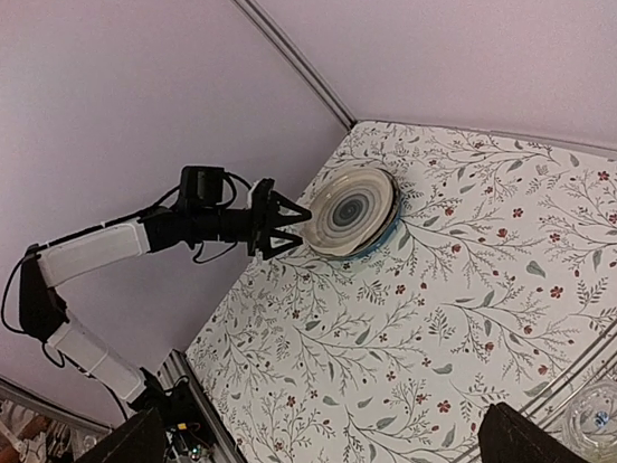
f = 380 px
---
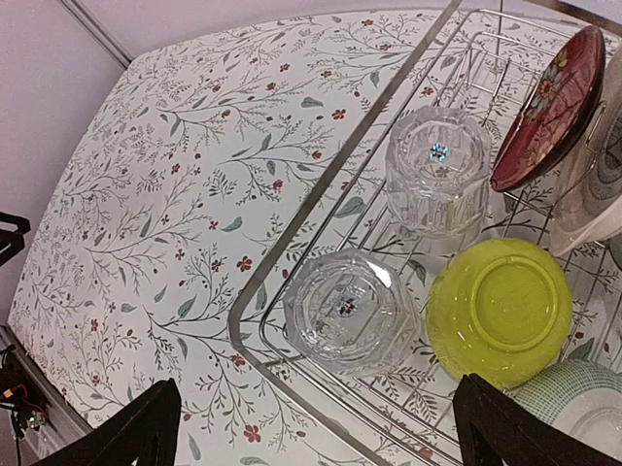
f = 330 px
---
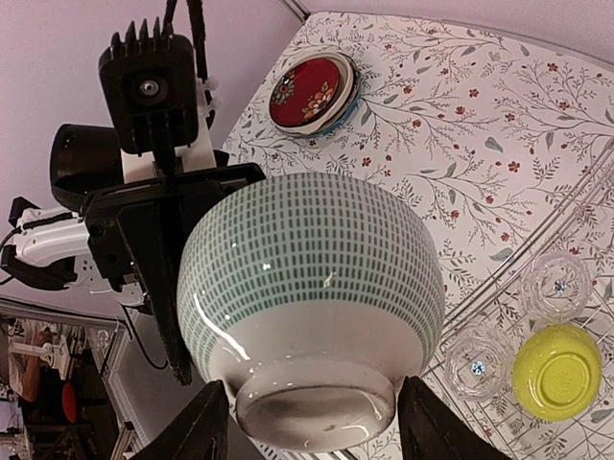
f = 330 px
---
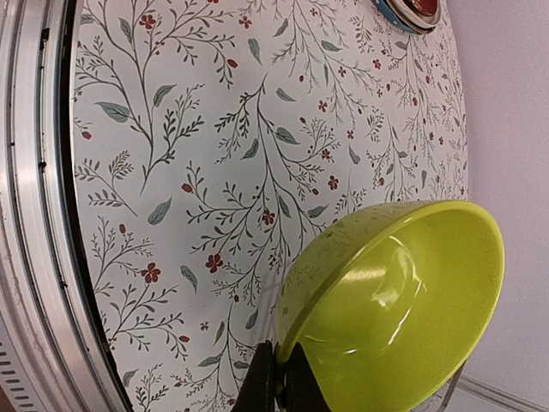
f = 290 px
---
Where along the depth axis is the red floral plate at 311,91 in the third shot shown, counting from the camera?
577 millimetres
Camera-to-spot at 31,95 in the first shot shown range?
566 millimetres
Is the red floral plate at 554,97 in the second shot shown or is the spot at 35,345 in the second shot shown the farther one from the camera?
the spot at 35,345 in the second shot shown
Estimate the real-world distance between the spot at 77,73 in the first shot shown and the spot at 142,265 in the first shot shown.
426 millimetres
